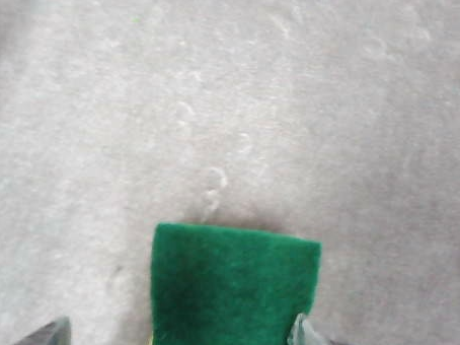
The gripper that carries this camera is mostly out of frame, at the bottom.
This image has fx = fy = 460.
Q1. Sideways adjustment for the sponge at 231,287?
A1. 0.016 m to the right

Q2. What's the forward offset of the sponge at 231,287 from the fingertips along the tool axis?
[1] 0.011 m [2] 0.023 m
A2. 2

